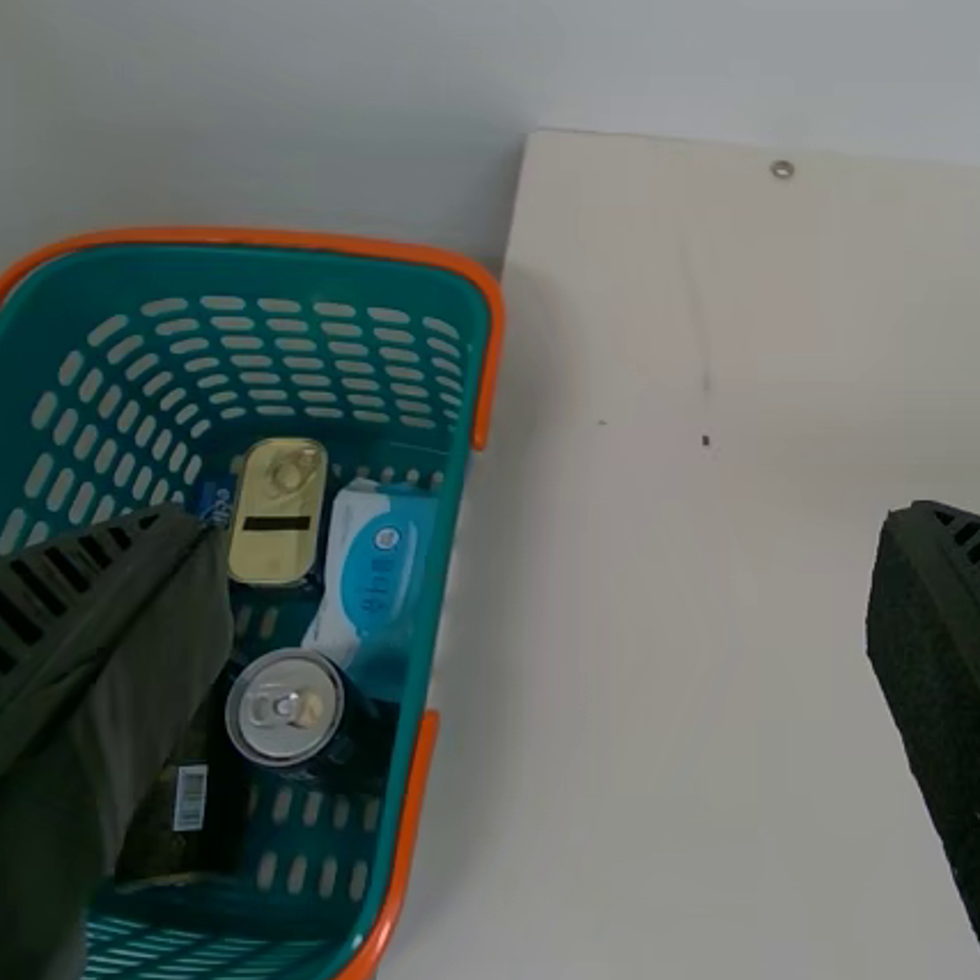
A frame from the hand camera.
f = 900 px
Q: Can I get the width of the flat gold tin @ 281,503 (centimetres)? Number only.
A: 5.5
Q: Estimate the actual length of the flat gold tin @ 281,503. Measure in centimetres. Number only.
A: 10.0
Q: What depth would a depth sensor at the camera report for the white label @ 193,797 (centimetres)? Number only.
A: 47.5
Q: Which is the closer of the two, the purple can @ 285,705 or the flat gold tin @ 281,503?
A: purple can
